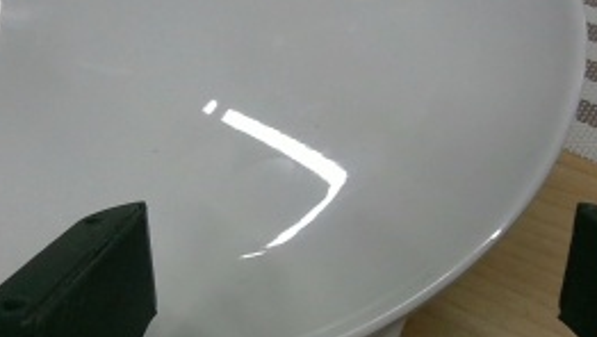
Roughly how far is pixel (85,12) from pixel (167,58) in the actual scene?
3.7 centimetres
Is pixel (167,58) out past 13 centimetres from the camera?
yep
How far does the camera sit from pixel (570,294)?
8.7 centimetres
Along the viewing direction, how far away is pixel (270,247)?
12.9 centimetres
